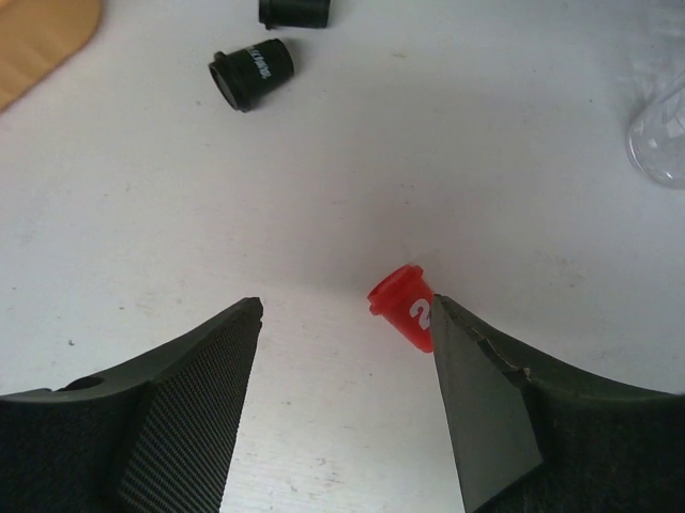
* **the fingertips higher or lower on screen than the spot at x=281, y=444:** Higher.
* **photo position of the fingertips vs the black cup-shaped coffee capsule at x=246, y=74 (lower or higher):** Lower.
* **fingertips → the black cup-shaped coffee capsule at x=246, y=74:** 0.16 m.
